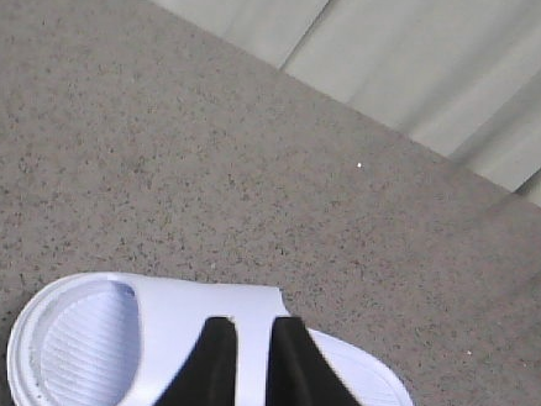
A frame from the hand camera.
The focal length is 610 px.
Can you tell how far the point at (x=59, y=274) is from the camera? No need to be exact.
32 cm

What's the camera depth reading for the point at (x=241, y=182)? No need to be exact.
46 cm

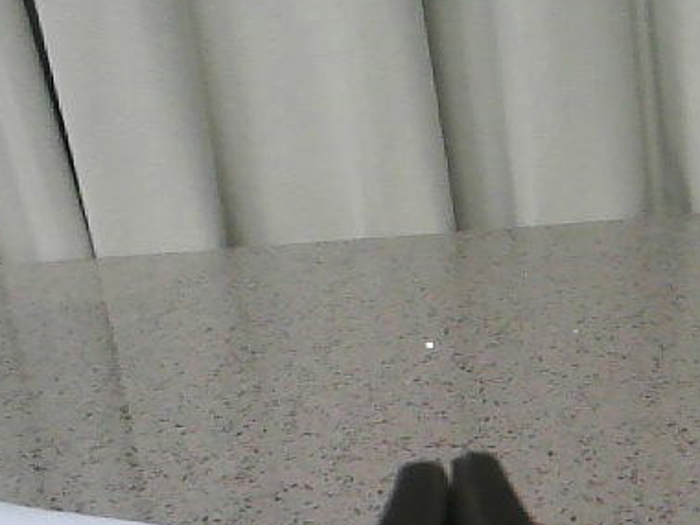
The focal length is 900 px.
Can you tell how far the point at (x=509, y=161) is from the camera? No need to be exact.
64 cm

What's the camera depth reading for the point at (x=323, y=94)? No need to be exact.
64 cm

